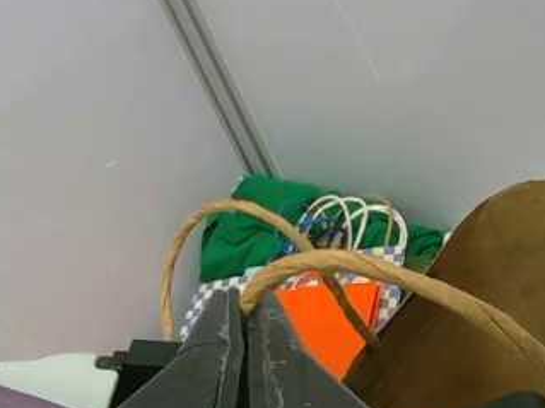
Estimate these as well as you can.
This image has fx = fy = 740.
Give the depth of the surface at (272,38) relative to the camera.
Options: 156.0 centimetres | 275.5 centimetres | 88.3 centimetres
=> 88.3 centimetres
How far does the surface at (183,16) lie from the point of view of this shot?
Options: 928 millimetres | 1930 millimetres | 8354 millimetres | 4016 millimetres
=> 928 millimetres
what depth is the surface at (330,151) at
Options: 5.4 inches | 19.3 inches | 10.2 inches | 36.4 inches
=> 36.4 inches
